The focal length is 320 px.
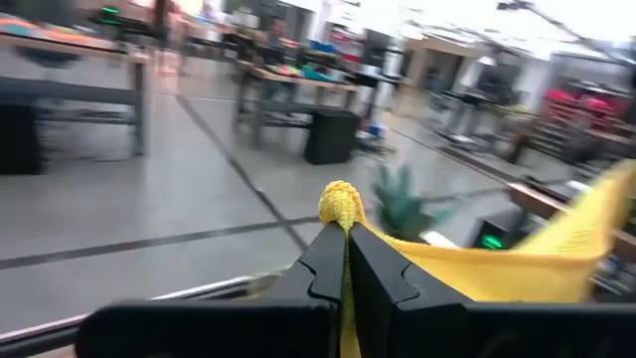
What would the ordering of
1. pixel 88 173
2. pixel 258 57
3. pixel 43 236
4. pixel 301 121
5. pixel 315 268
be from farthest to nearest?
pixel 301 121
pixel 258 57
pixel 88 173
pixel 43 236
pixel 315 268

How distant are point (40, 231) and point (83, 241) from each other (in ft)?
0.797

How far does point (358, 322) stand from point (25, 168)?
9.646 feet

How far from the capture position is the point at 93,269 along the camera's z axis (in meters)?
1.627

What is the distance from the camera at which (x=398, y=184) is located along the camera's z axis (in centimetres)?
63.0

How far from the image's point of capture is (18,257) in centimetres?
159.1

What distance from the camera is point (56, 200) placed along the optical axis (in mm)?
2053

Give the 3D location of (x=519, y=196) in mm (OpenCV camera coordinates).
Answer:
(974, 71, 1564)

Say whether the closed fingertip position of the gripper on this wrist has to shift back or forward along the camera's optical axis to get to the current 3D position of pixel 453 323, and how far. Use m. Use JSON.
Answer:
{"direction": "back", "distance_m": 0.071}

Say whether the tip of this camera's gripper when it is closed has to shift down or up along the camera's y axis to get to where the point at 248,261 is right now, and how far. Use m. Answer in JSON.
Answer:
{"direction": "down", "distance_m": 0.461}

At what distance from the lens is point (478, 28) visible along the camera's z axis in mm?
4493

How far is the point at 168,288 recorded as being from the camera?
1.619 metres

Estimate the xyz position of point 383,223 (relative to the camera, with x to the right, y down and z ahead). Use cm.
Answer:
(11.9, 7.8, 61.0)

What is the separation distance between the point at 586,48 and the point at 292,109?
390.8cm

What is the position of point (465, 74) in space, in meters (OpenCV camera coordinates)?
(2.151, -1.596, 4.736)

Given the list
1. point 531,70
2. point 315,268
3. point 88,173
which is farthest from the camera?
point 531,70

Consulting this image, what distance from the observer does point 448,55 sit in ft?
15.519

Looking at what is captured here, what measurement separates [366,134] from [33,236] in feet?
11.552

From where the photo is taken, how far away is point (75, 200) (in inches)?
82.63

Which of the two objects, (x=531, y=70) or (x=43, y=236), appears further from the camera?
(x=531, y=70)

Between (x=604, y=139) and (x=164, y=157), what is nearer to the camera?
(x=164, y=157)

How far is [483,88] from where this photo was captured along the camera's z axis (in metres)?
4.695

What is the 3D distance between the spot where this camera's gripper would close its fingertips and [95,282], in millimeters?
1879

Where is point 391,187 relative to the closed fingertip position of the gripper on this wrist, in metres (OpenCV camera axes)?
(0.124, -0.009, 0.503)

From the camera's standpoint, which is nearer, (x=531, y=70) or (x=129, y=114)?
(x=129, y=114)

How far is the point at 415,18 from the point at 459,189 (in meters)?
2.629

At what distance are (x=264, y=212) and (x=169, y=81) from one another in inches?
130.65
